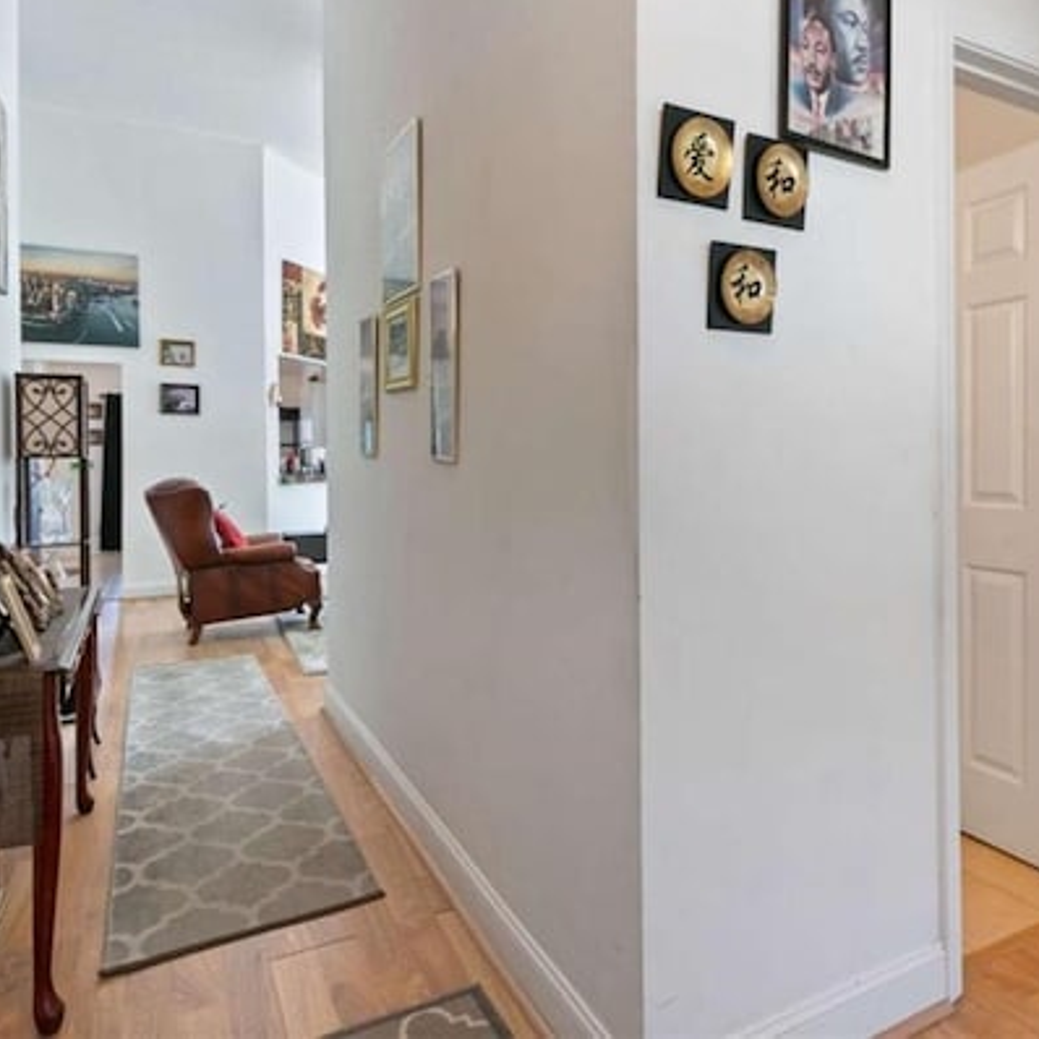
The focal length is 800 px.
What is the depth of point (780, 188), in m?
1.414
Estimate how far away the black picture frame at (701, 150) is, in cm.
132.6
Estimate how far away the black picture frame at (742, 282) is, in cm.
137.3
